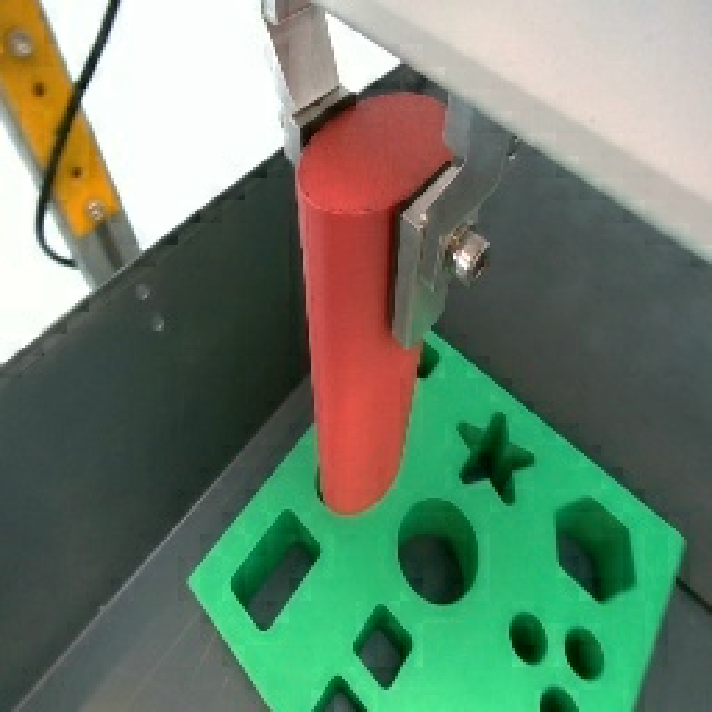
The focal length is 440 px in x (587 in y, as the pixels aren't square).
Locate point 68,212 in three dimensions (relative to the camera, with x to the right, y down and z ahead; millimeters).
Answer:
(-180, -69, 277)

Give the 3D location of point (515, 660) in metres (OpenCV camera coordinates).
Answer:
(0.097, 0.133, 0.249)

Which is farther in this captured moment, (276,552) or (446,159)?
(276,552)

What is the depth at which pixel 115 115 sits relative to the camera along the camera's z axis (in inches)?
22.33

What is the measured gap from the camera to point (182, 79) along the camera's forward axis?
61.3 cm

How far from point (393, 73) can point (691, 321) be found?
27.2 centimetres

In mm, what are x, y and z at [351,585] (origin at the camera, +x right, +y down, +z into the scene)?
(3, 107, 270)

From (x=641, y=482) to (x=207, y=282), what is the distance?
337mm

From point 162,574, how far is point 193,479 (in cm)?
5.5

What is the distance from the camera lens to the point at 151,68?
578 mm

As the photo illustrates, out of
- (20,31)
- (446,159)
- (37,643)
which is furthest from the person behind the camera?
(37,643)

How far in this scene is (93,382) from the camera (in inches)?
10.57

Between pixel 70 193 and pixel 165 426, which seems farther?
pixel 165 426

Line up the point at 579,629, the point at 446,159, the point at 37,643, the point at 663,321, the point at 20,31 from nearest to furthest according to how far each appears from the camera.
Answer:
the point at 446,159 → the point at 20,31 → the point at 579,629 → the point at 37,643 → the point at 663,321

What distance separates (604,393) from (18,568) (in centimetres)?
41.2

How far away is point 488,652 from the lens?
0.252 m

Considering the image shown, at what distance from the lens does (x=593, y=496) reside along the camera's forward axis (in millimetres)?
295

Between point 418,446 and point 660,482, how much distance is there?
179mm

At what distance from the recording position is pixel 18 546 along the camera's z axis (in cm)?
26.0

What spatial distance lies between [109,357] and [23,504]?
0.264 ft

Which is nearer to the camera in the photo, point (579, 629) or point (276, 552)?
point (579, 629)

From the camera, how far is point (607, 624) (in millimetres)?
258

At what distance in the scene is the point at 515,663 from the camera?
0.249 meters
